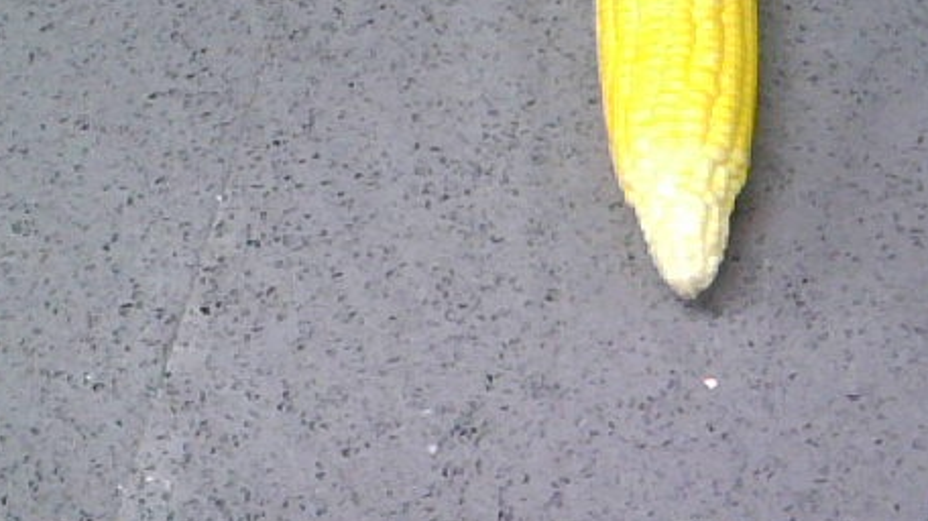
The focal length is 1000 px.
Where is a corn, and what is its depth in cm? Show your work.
Position in the image: (678, 31)
Opposite edges: (601, 83), (758, 79)
Span in pixels = √((758 - 601)² + (83 - 79)²) = 157 px
Real span ≈ 4.4 cm
Distance = focal length · real span / span in pixels = 1000 · 4.4 / 157 = 28.0 cm
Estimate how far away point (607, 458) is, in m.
0.26
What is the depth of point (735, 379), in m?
0.27
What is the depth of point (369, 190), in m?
0.30
